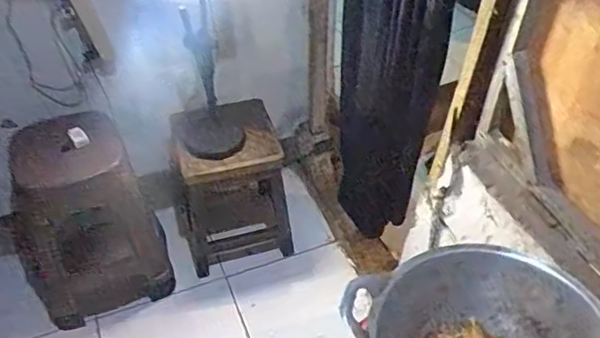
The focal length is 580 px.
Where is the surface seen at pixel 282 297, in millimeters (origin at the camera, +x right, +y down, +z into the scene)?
(-56, 410, 1864)

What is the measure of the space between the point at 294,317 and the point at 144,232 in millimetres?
553

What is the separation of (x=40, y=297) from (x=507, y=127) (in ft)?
4.778

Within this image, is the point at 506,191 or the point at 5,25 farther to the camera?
the point at 5,25

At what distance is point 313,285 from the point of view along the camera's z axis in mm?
1892

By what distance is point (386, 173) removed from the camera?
79.60 inches

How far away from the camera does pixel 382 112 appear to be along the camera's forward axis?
6.559 ft

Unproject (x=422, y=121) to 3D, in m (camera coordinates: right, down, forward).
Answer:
(0.392, -0.152, 1.855)

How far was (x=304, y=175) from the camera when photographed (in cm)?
229.0

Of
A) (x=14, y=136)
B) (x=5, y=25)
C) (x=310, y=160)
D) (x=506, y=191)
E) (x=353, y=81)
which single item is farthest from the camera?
(x=310, y=160)

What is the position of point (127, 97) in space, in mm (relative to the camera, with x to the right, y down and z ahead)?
(-497, -205, 1684)

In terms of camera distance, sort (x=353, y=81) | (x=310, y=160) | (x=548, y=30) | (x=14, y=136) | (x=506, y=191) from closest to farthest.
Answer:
1. (x=548, y=30)
2. (x=506, y=191)
3. (x=14, y=136)
4. (x=353, y=81)
5. (x=310, y=160)

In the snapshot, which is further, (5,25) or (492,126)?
(5,25)

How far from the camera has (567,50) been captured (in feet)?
3.170

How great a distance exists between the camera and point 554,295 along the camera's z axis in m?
0.778

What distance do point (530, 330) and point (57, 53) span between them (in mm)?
1345

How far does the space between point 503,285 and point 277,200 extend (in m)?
1.088

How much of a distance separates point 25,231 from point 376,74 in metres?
1.199

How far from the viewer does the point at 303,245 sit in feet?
7.175

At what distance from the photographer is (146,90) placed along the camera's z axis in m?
1.694

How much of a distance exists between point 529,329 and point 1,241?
5.262ft

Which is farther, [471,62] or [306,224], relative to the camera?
[306,224]

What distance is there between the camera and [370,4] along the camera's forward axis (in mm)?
1644
